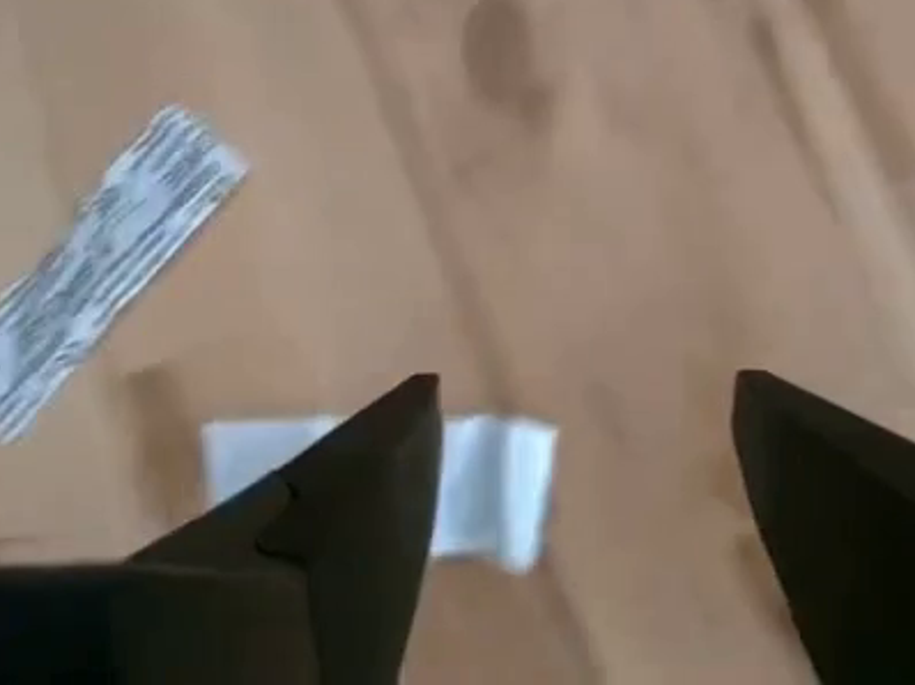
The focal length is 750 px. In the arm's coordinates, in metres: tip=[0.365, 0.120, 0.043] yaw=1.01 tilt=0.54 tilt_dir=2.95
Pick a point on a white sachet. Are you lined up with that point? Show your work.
White sachet: pixel (483, 490)
Spot straight below the gripper: (631, 393)
Gap right in the picture ≈ -0.030 m
Gap up in the picture ≈ -0.020 m
Picture right, in the arm's axes = (cos(yaw), sin(yaw)) = (cos(1.01), sin(1.01)) = (0.532, 0.847)
Picture up, in the arm's axes = (-sin(yaw), cos(yaw)) = (-0.847, 0.532)
Move = gap right × picture right + gap up × picture up = -0.030 × (0.532, 0.847) + (-0.020) × (-0.847, 0.532) = (0.001, -0.036) m
Target = tip + move = (0.365, 0.120) + (0.001, -0.036) = (0.366, 0.084) m
Length of the move = √(0.001² + (-0.036)²) = 0.036 m
Lined up (within 0.02 m)? 0.036 ≥ 0.02, so no
